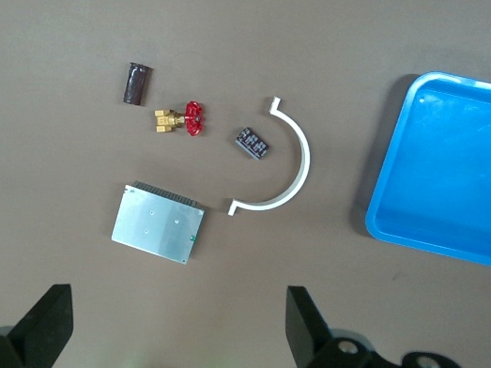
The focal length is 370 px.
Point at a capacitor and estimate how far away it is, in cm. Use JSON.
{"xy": [138, 84], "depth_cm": 55.5}
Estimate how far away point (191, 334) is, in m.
0.66
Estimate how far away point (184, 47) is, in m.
0.56
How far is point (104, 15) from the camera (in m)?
0.56
